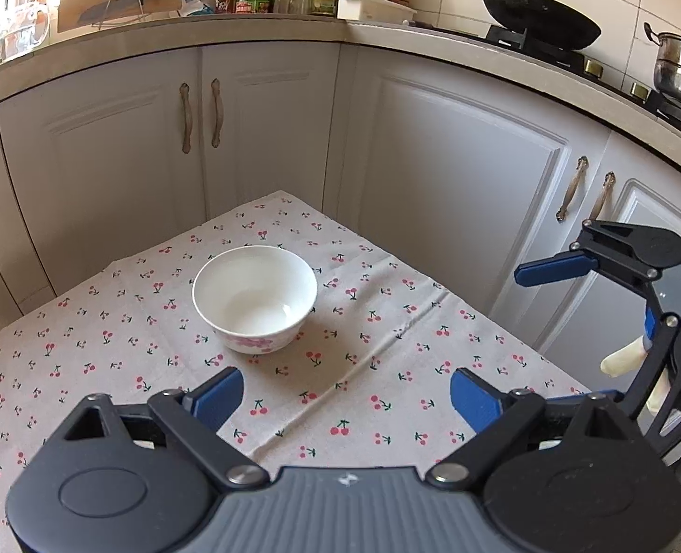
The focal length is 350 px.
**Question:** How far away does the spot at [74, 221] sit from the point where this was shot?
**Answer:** About 47.8 centimetres.

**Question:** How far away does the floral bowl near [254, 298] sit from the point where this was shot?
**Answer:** About 34.2 centimetres.

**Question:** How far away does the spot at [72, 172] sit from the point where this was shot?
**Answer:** About 43.3 centimetres.

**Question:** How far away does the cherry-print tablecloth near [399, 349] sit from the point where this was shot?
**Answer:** About 31.8 centimetres.

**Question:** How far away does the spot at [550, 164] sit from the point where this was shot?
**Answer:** About 54.1 centimetres.

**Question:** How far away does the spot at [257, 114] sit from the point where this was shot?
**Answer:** About 67.3 centimetres.

